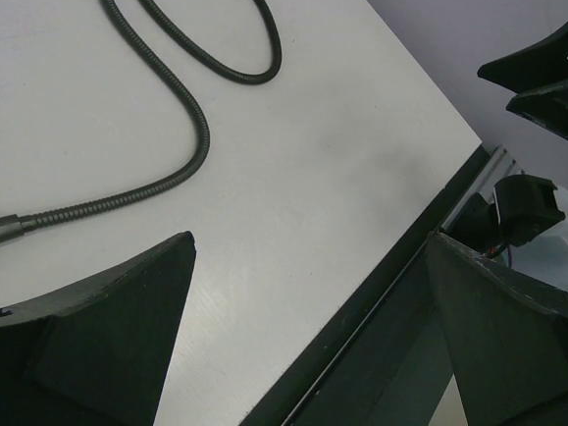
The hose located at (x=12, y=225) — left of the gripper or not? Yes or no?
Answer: Yes
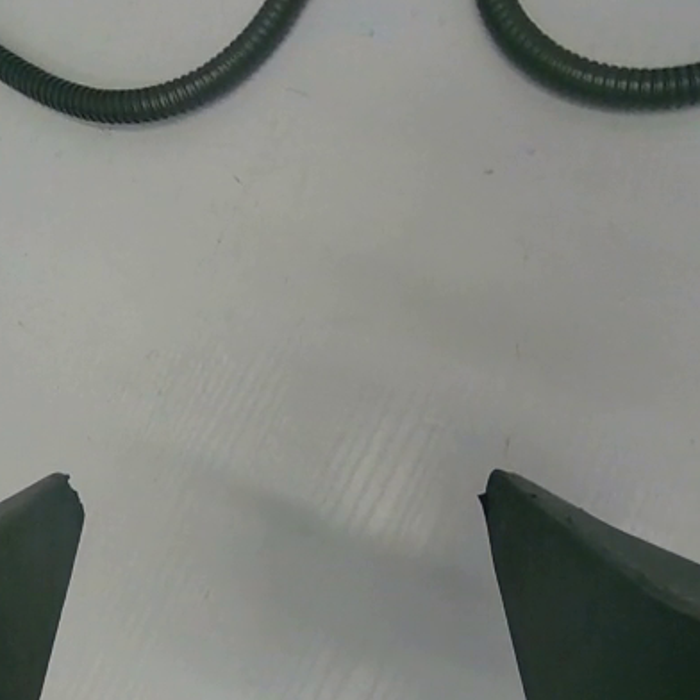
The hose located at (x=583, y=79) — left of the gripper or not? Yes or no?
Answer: No
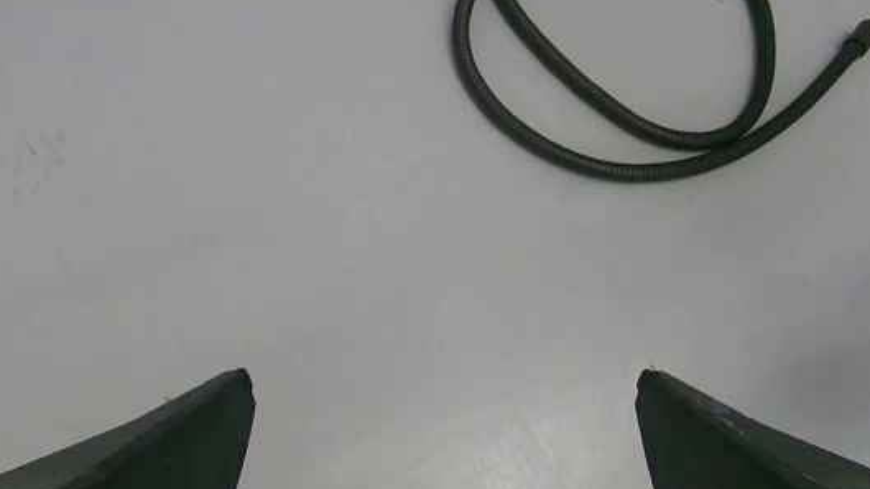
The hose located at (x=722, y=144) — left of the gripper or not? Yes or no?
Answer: No
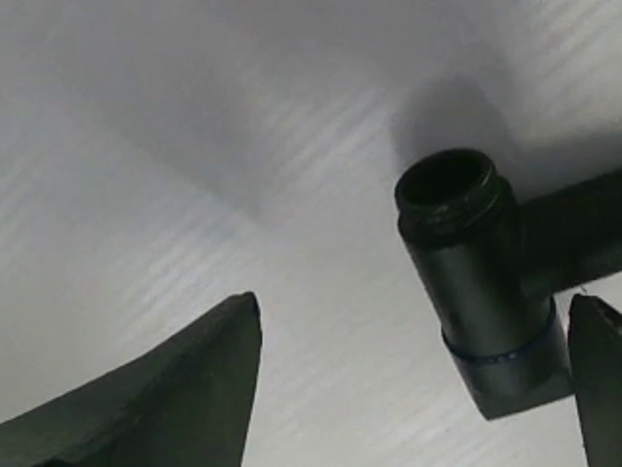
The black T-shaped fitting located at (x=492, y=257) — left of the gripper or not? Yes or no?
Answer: No
